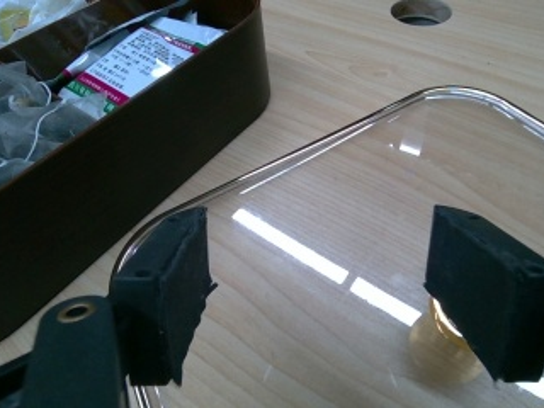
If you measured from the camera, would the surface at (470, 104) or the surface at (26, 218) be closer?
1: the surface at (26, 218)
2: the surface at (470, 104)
1
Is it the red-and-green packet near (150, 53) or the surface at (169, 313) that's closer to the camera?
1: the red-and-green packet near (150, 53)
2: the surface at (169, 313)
2
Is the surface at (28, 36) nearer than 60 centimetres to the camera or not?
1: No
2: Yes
2
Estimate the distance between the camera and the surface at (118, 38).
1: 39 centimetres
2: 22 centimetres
2
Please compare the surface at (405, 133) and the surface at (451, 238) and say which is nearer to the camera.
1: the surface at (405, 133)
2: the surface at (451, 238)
2
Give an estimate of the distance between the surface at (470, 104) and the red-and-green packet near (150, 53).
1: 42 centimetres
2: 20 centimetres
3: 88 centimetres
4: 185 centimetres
2
